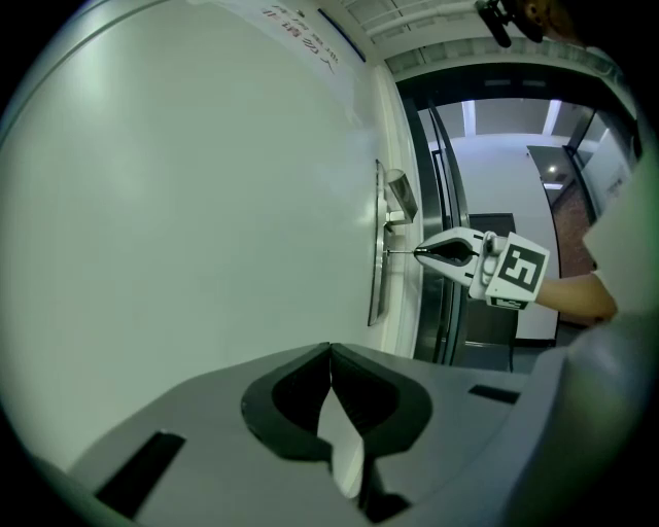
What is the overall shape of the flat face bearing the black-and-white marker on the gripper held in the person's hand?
Roughly square
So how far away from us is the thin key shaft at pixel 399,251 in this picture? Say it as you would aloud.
thirty centimetres
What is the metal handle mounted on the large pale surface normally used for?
Opening and closing a door
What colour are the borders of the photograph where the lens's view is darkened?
Black
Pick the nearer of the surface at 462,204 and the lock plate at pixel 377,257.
the lock plate at pixel 377,257
